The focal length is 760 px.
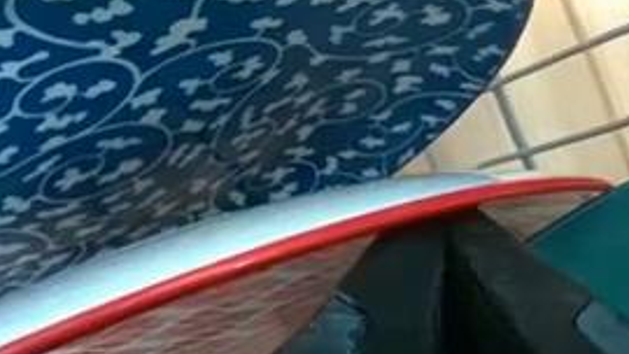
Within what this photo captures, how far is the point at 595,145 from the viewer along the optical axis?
323 mm

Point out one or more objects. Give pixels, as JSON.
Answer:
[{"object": "red-edged plate", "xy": [203, 313]}, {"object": "blue patterned plate", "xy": [40, 80]}]

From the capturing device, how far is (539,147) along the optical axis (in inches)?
12.39

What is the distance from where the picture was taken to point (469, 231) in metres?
0.092

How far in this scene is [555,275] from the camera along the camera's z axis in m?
0.079

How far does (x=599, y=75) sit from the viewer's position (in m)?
0.327

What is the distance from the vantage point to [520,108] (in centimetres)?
31.5

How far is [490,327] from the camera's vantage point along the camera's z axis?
7.8 centimetres

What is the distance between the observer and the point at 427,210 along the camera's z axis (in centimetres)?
9.8
